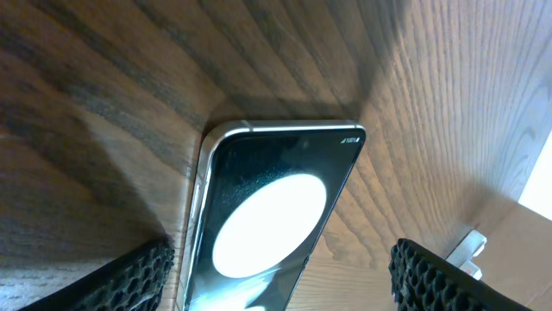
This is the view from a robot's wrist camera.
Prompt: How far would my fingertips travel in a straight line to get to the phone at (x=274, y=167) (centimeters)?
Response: ~3.0 cm.

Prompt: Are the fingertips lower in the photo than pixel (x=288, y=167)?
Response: Yes.

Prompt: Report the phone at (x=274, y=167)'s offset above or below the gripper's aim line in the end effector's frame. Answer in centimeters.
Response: 2.6 cm up.

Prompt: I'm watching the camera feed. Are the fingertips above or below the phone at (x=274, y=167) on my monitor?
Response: Below.

